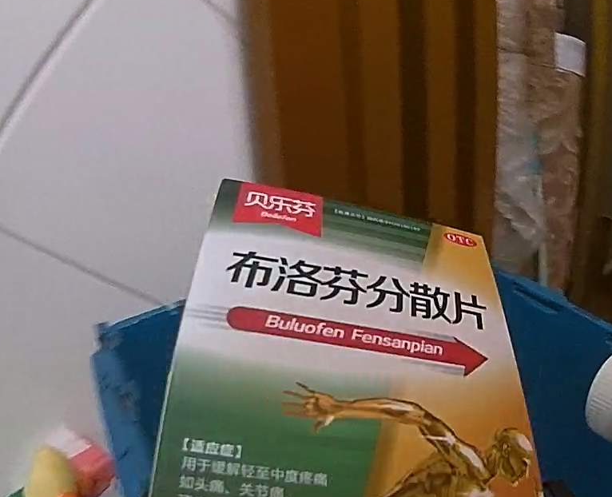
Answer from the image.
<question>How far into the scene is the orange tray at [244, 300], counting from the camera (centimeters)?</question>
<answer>This image doesn't seem to have an orange tray in it.</answer>
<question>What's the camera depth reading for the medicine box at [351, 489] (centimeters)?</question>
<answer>8.7 centimeters.</answer>
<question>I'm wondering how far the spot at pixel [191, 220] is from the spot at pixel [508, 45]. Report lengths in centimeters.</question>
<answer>78.1 centimeters.</answer>
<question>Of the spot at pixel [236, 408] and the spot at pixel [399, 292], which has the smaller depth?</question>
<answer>The spot at pixel [236, 408].</answer>
